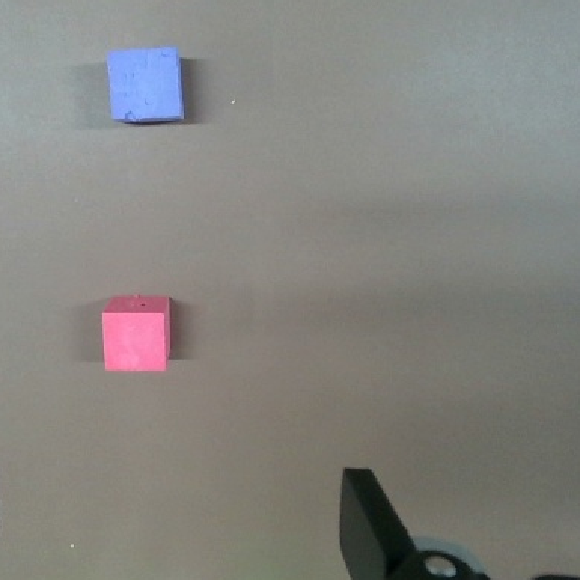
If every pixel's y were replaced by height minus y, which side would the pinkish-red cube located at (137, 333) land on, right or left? left
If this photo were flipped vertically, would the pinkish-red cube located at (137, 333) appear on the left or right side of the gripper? left
